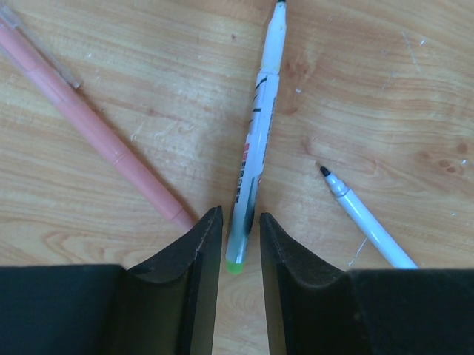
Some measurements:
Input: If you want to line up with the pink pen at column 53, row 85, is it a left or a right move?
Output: left
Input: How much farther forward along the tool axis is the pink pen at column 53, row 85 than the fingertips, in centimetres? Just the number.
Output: 3.1
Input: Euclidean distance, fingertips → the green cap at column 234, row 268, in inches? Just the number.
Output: 1.1
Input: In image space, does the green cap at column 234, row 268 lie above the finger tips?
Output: no
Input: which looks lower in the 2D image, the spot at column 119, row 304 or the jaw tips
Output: the spot at column 119, row 304
